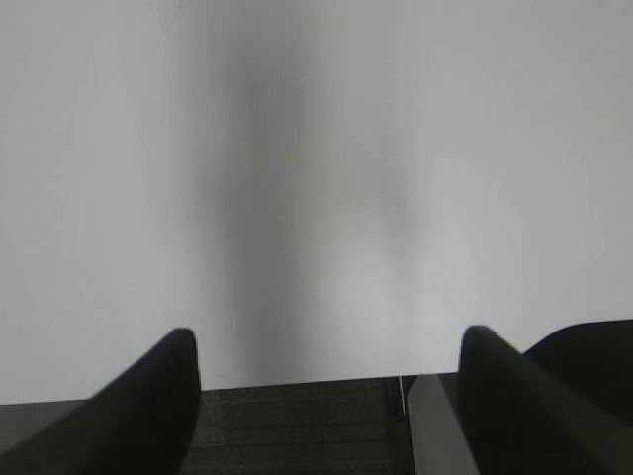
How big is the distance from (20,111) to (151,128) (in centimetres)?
7.9

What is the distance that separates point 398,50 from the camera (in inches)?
10.57

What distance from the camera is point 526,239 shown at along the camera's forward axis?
0.273m

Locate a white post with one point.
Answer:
(435, 425)

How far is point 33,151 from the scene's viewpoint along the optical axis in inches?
11.42

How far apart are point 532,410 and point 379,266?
0.198 metres

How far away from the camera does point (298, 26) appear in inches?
10.69

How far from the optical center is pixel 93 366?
0.301 metres

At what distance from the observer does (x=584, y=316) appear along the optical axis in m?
0.274

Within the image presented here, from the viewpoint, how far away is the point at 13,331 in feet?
0.991

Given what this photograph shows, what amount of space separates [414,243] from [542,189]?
0.075 meters

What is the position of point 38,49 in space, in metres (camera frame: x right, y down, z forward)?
(-0.161, -0.099, 0.284)

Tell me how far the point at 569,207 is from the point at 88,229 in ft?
0.905

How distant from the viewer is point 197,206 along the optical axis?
286 millimetres

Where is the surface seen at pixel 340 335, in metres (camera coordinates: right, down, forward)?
(0.014, 0.068, 0.287)
